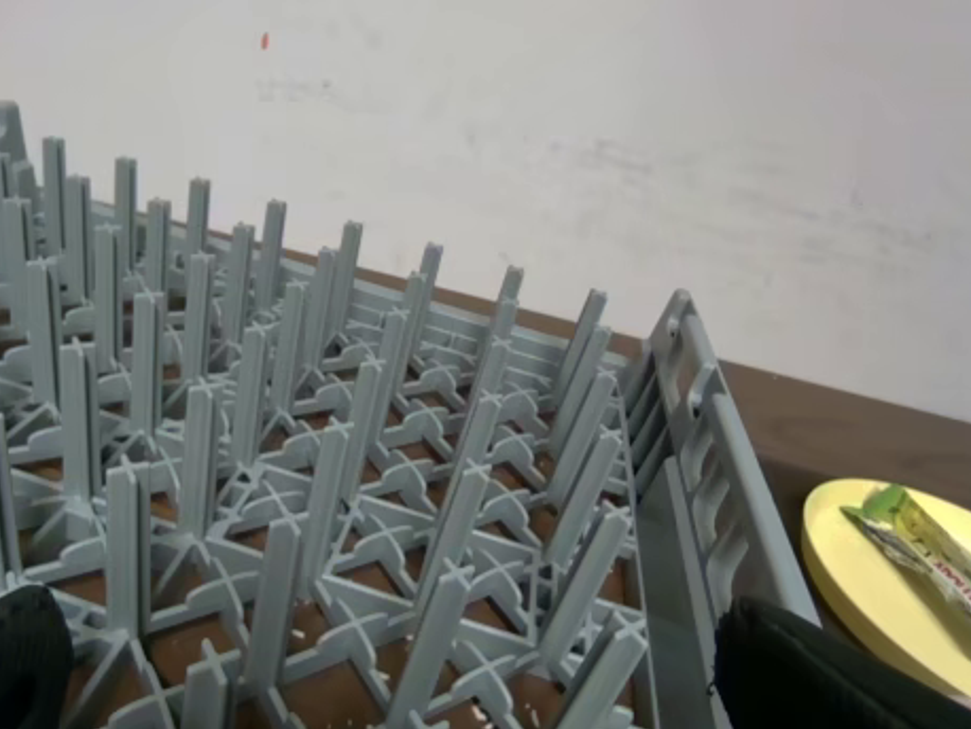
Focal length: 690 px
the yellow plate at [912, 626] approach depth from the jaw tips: 19 cm.
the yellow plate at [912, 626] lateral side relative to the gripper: Right.
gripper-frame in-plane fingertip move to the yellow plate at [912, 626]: Right by 27 cm, then down by 20 cm.
